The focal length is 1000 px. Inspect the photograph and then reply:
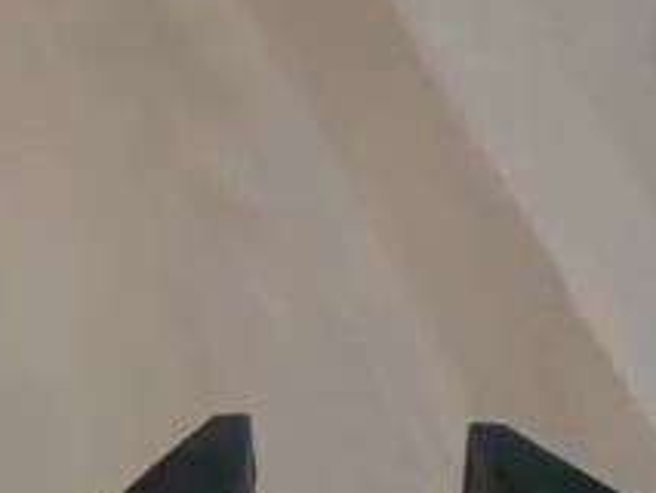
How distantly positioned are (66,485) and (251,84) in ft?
0.449

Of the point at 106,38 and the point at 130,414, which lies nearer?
the point at 130,414

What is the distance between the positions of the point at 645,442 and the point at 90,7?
0.670 feet

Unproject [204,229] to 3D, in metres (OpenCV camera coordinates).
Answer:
(-0.034, -0.004, 0.270)

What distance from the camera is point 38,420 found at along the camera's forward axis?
0.749 feet

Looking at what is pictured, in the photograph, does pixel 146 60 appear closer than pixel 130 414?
No

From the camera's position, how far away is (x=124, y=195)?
0.270 m

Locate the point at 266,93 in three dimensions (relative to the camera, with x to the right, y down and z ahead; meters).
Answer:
(-0.019, -0.046, 0.303)

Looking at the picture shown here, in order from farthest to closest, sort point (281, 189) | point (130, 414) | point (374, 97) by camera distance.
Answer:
point (374, 97)
point (281, 189)
point (130, 414)

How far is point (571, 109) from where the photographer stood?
1.099 ft

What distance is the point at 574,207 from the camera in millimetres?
310

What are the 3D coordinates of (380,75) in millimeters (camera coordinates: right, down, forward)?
(16, -54, 321)

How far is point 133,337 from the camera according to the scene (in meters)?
0.247

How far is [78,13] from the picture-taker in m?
0.302

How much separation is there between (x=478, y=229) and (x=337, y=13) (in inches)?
3.53

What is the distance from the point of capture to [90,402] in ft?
0.768

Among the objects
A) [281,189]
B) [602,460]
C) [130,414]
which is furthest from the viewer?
[281,189]

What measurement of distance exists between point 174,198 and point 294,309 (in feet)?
0.150

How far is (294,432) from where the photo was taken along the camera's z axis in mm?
244

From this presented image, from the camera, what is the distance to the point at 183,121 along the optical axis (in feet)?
0.948

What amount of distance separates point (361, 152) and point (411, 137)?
18 mm

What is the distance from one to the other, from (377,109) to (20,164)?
0.110 m
